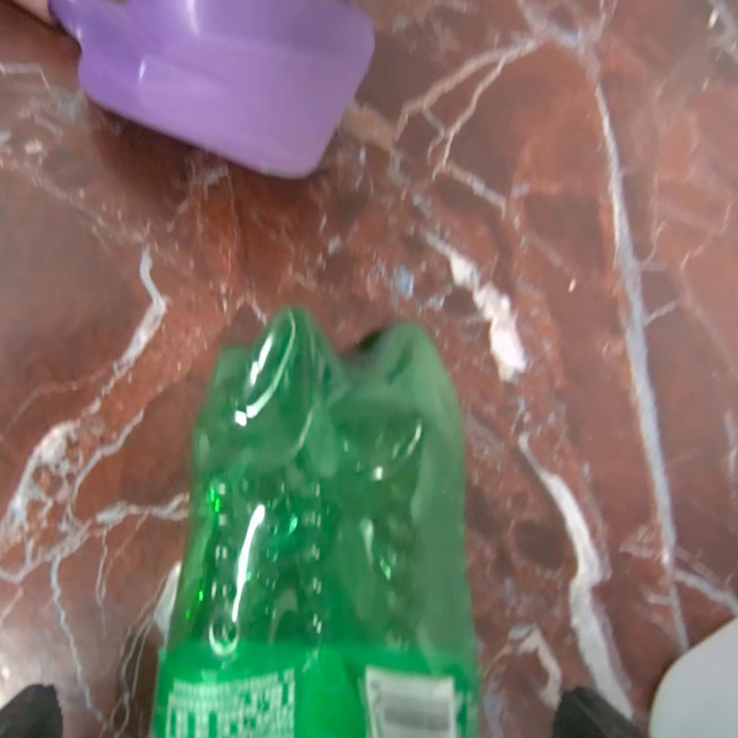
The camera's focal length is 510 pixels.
[request] Which way and how far, on each of its three axes, should the hand travel to reach the purple scoop at (231, 60)? Answer in mm.
[reply] left by 21, up by 112 and forward by 142
